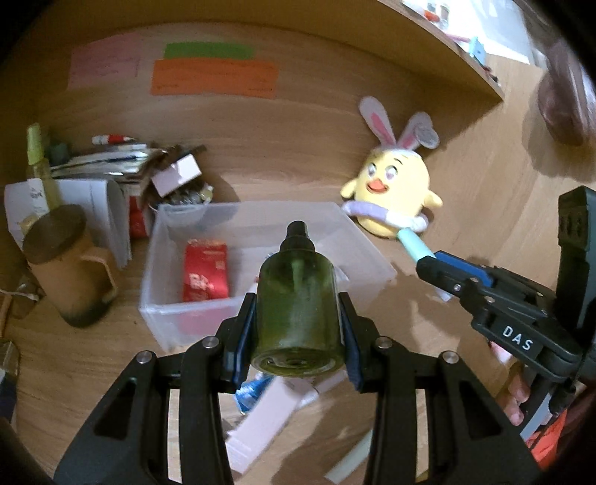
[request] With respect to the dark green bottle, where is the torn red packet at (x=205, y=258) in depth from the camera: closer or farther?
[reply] farther
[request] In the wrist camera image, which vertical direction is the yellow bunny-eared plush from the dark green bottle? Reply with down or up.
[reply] up
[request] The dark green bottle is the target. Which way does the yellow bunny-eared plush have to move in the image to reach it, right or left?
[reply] left
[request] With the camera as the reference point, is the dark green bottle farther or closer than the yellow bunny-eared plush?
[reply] closer
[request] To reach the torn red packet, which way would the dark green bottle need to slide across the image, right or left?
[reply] left
